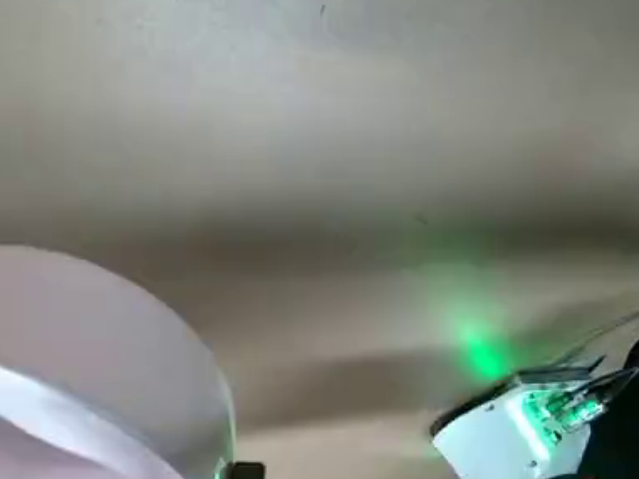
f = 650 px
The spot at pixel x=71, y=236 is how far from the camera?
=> 13.0 inches
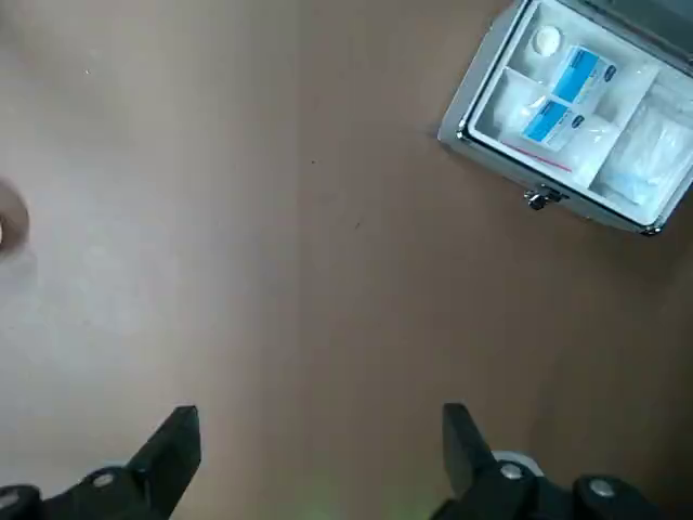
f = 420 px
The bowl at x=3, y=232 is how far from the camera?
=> 22.4 inches
